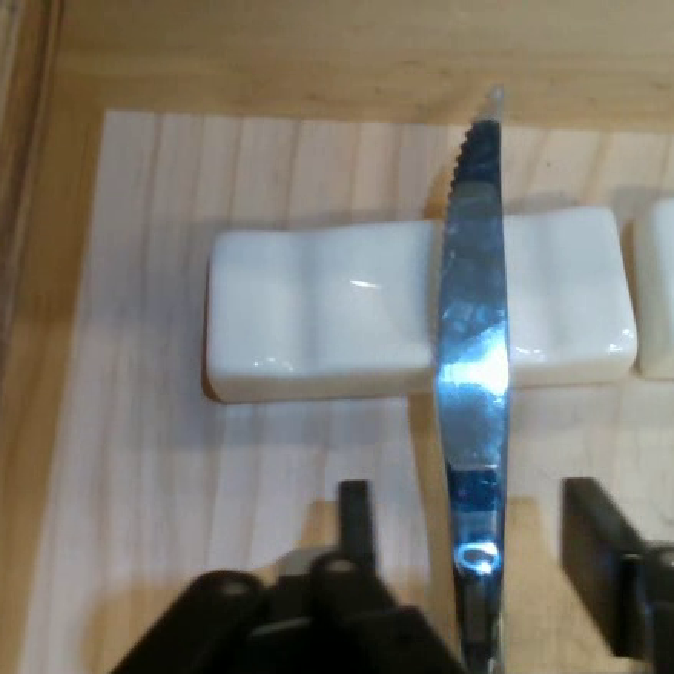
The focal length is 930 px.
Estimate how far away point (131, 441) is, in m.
0.259
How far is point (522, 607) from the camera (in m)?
0.239
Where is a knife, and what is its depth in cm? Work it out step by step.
Pixel: (473, 318)
Opposite edges: (436, 393), (507, 393)
Span in the image = 507 - 436 = 71 px
Physical span ≈ 1.7 cm
Distance = focal length × physical span / span in the image = 930 × 1.7 / 71 = 22.3 cm
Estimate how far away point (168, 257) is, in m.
0.271
